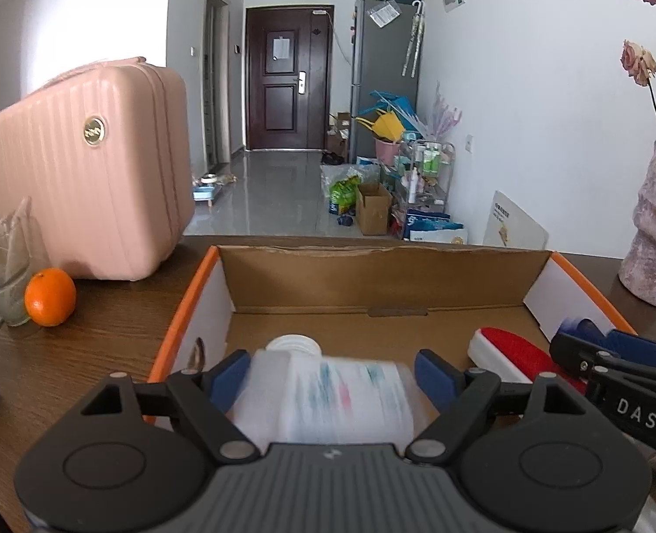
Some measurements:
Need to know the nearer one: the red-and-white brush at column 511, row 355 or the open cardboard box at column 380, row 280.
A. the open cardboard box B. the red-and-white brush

B

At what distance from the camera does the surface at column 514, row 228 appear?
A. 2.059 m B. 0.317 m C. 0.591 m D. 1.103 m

D

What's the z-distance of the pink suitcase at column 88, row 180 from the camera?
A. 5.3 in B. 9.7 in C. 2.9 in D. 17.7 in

B

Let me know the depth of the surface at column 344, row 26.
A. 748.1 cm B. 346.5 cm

B

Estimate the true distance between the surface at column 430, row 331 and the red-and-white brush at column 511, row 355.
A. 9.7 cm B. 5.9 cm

A

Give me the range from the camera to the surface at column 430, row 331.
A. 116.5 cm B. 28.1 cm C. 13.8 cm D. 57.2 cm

B

